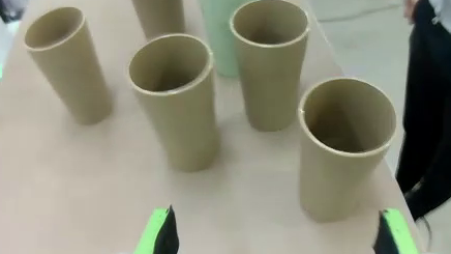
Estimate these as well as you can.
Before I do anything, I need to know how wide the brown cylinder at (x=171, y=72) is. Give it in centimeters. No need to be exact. About 7 cm, judging by the image.
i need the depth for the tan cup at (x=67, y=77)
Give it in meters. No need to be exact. Around 0.43 m.
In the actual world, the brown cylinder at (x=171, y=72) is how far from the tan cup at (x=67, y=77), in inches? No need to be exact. Roughly 6 in.
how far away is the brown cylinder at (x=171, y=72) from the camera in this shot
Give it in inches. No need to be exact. About 16 in from the camera.
